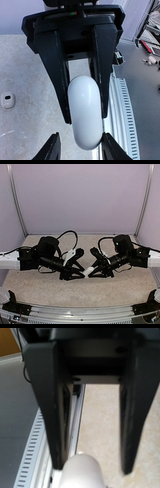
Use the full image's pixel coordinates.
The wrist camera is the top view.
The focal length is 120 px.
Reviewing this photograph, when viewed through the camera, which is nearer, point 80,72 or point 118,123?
point 118,123

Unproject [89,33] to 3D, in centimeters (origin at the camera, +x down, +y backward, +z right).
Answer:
(-4.0, -9.6, 0.9)

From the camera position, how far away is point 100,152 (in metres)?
0.28

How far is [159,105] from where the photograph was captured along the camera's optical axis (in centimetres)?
39.7

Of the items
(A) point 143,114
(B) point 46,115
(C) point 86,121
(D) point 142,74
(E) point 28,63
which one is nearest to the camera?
(C) point 86,121

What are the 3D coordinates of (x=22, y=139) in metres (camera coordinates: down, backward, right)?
(0.162, -0.264, -0.155)

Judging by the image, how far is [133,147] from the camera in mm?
288

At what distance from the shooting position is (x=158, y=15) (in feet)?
3.00

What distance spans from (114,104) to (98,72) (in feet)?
1.03

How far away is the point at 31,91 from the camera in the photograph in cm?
36.1

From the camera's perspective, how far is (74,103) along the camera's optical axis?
0.08 m

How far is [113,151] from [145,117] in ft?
1.21

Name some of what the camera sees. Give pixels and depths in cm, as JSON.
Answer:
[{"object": "charging case", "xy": [7, 100], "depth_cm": 30.4}]

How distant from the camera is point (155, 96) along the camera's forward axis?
1.384 feet

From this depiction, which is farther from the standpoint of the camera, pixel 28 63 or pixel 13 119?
pixel 28 63

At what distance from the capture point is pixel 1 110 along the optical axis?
0.986 feet

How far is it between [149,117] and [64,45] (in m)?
0.40

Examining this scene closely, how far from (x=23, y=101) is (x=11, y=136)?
4.49 inches
